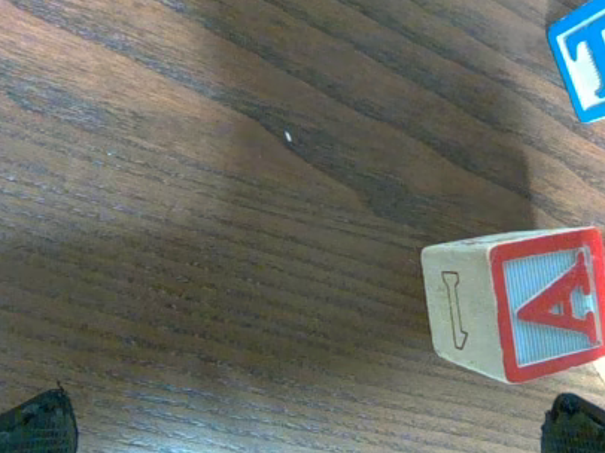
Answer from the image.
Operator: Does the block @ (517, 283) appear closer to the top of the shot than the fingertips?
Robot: Yes
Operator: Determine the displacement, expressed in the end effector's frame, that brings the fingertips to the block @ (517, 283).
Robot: Right by 4.4 cm, up by 2.1 cm, forward by 1.6 cm
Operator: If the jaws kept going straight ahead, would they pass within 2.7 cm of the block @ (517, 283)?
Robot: No
